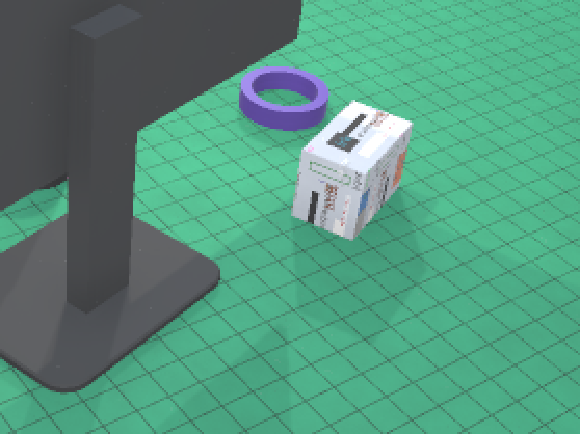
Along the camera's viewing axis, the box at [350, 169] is 43.7 inches out.
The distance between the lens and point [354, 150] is 44.7 inches.
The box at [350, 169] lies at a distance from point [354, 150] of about 1.2 inches.
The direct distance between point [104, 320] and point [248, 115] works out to 15.2 inches.
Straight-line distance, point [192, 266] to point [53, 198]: 6.9 inches.
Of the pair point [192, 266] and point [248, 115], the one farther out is point [248, 115].
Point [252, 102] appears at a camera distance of 51.0 inches.
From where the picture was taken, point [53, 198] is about 45.2 inches away.
